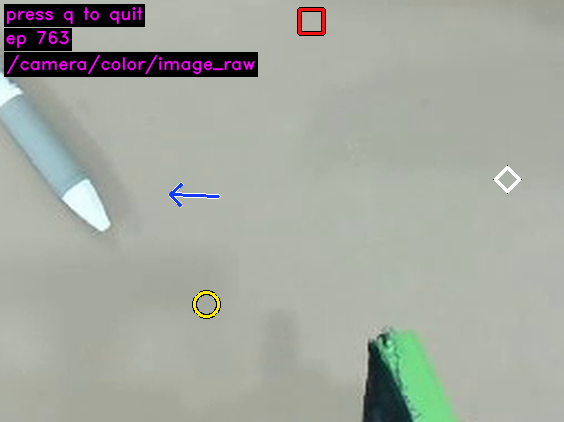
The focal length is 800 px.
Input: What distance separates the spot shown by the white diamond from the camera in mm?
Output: About 251 mm.
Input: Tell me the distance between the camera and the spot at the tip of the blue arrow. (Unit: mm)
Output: About 245 mm.
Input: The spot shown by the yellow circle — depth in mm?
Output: About 245 mm.
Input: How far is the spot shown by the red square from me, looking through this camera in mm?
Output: About 250 mm.
